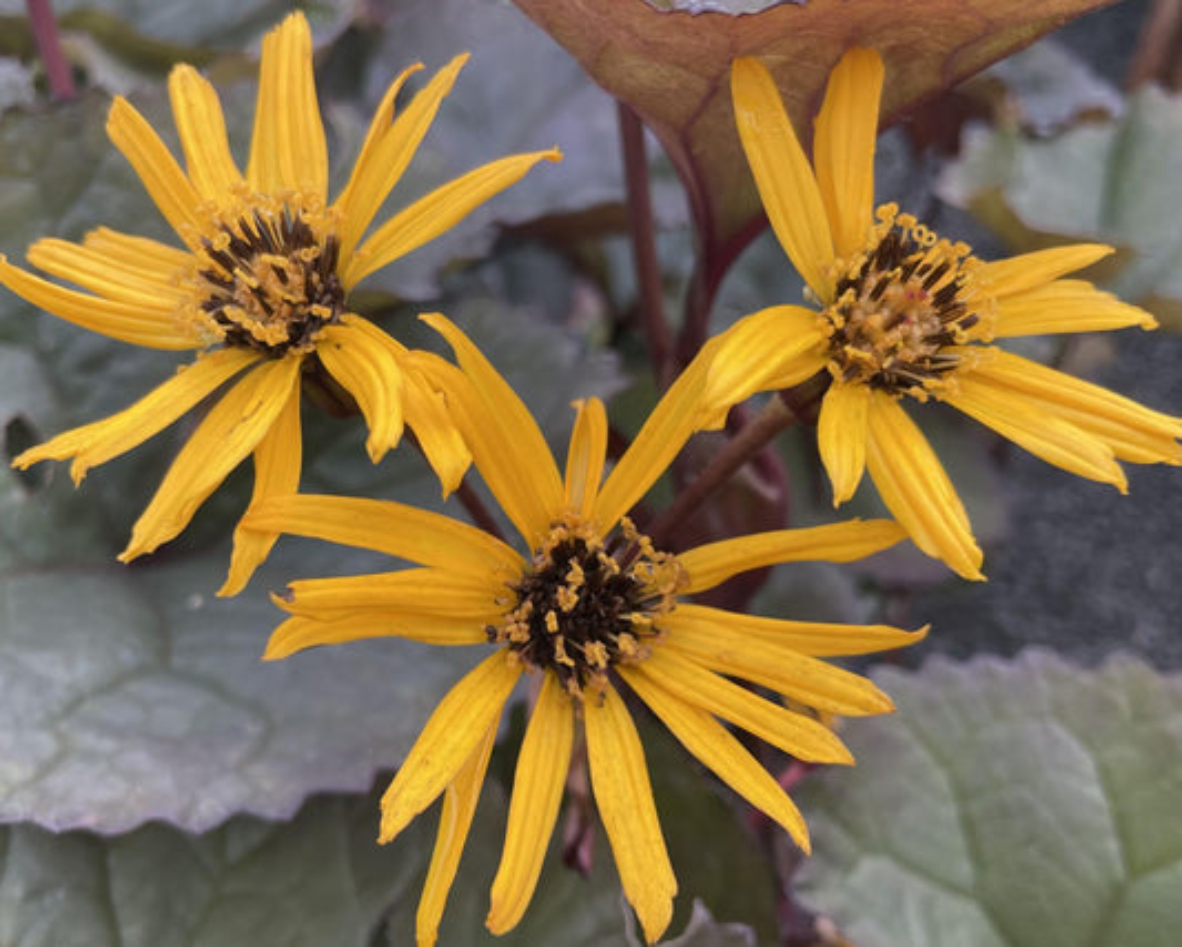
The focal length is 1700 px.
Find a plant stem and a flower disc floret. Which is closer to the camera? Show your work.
Plant stem: pixel (644, 245), depth ≈ 23.8 cm
Flower disc floret: pixel (588, 604), depth ≈ 19.7 cm
Depths: 19.7 < 23.8
Answer: flower disc floret
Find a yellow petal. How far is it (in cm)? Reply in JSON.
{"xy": [386, 531], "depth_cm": 18.1}
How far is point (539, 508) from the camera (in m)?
0.195
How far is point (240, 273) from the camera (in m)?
0.196
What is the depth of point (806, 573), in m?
0.260
